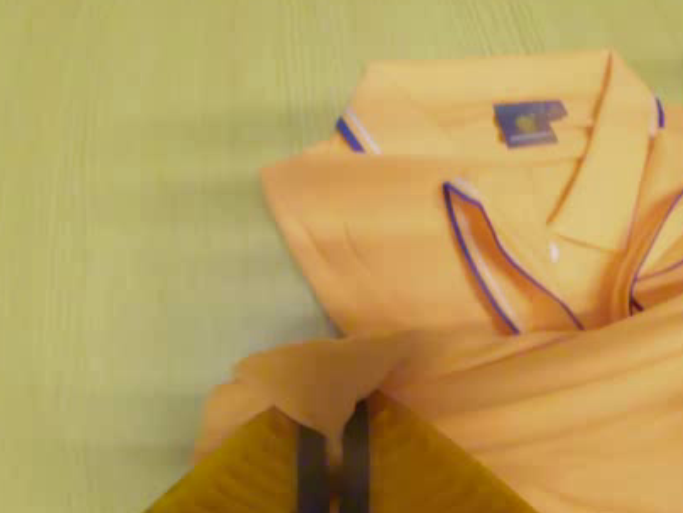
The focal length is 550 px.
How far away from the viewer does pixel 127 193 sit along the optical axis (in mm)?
314

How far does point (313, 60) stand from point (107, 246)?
19.4 cm

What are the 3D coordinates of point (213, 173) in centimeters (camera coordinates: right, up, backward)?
(-7.8, 5.6, -31.8)

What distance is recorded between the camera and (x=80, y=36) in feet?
1.175

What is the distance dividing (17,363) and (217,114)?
22.2 cm

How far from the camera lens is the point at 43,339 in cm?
28.6

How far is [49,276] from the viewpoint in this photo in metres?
0.298

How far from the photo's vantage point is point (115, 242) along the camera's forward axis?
305 mm

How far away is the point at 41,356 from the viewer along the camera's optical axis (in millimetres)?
283

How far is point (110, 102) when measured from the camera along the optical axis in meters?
0.337

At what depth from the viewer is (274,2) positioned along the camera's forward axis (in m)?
0.362

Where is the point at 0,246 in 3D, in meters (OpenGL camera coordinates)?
(-0.221, -0.002, -0.304)

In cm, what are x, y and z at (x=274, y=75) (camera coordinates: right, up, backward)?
(-4.5, 13.6, -33.9)

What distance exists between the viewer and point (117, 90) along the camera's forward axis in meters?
0.340

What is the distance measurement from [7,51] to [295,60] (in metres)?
0.252

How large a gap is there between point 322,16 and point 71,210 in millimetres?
235
